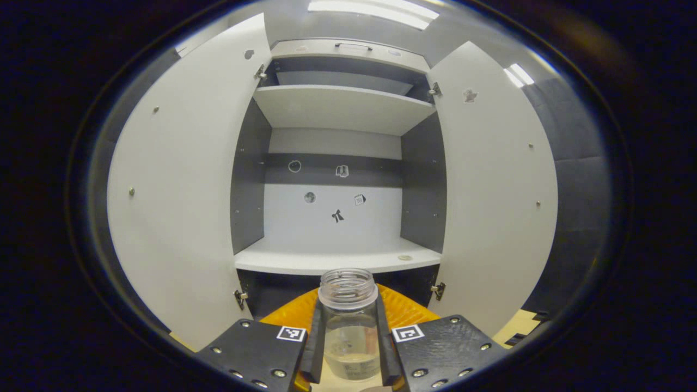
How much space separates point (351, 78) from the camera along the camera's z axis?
18.7 centimetres

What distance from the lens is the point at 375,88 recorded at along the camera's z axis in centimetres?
21.1

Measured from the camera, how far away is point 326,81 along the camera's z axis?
0.640 feet

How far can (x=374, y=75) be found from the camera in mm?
178

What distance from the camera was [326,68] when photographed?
165mm

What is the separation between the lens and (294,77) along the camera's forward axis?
177 mm

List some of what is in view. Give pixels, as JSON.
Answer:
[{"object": "bottle", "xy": [349, 321]}]

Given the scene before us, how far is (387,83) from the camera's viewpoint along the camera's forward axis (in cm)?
19.4
